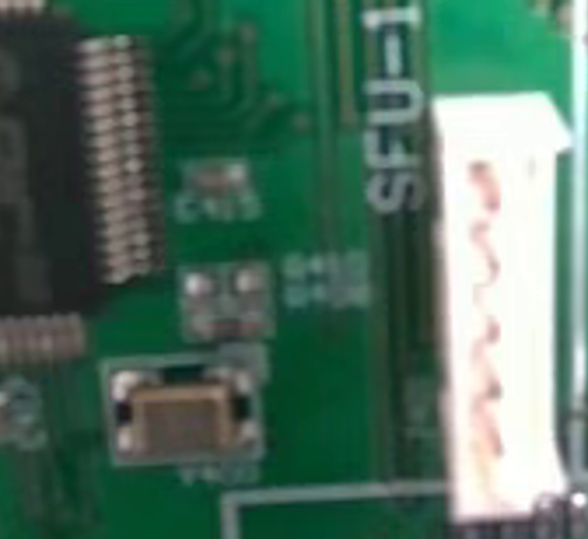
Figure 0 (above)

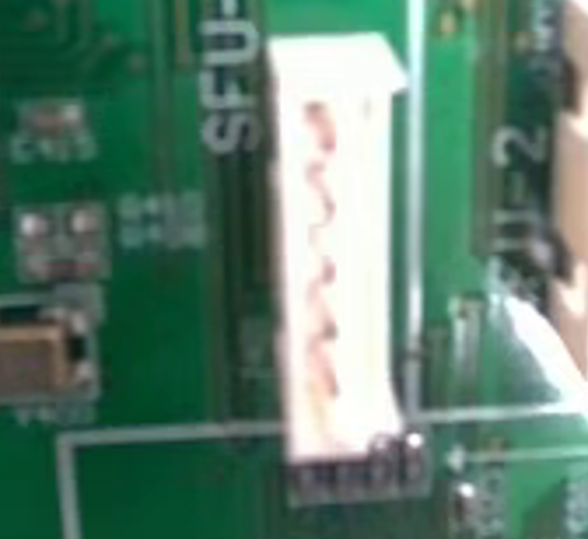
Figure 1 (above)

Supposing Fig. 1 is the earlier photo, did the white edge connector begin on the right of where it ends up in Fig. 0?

No

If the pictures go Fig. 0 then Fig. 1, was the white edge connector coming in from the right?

Yes

